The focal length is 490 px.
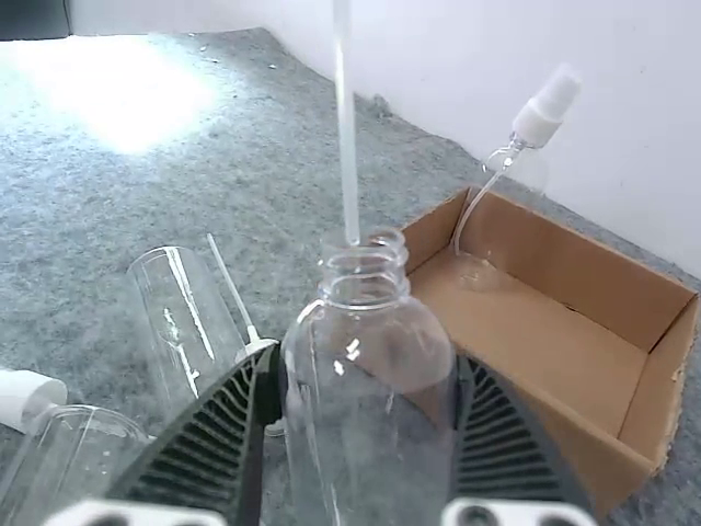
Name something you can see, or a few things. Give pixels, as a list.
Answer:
- clear bottle [367, 363]

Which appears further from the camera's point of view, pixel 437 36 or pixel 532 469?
pixel 437 36

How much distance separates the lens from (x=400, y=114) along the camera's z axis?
63.3 centimetres

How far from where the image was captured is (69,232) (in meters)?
0.348

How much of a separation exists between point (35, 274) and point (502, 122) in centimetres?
46.9

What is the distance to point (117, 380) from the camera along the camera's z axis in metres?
0.266

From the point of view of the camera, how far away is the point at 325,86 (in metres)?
0.650

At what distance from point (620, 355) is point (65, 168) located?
454mm

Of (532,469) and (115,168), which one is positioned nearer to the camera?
(532,469)

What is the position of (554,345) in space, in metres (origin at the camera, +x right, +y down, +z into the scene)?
(0.140, 0.059, 0.356)

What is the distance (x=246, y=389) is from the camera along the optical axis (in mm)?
111

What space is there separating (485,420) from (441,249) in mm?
320

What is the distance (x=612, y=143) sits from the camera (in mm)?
480

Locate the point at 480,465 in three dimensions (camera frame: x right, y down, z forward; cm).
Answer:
(2.2, 3.7, 9.0)

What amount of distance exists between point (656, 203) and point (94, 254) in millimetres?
489

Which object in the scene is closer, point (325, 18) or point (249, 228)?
point (249, 228)

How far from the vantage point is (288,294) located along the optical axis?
34.8 centimetres

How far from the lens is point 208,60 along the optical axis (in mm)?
636
